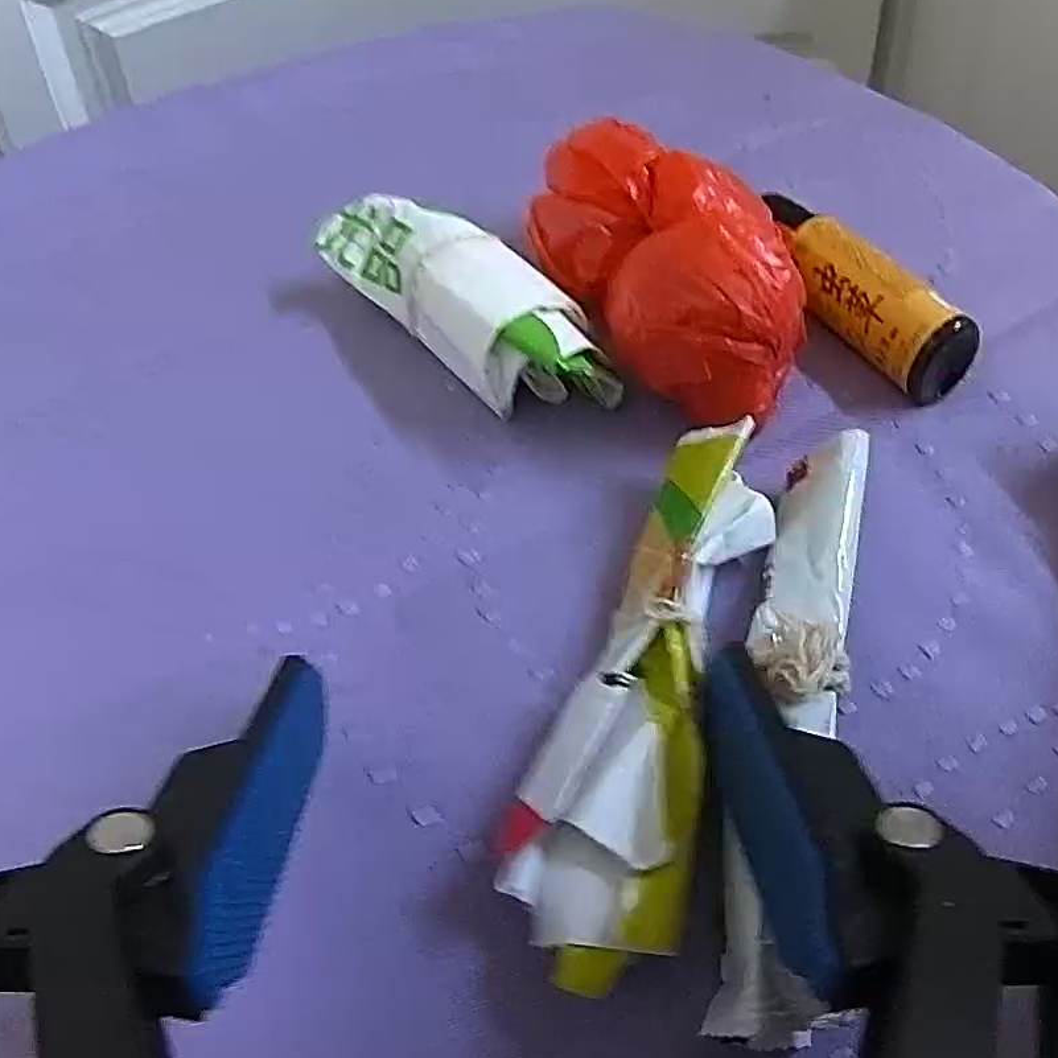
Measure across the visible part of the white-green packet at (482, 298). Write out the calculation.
Actual span ≈ 2.8 cm
Edge pixels: (434, 353), (520, 256)
Span in pixels = sqrt((520 - 434)^2 + (353 - 256)^2) = 130 px
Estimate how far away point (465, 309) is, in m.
0.164
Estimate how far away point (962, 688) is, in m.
0.124
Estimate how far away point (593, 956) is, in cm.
9.1
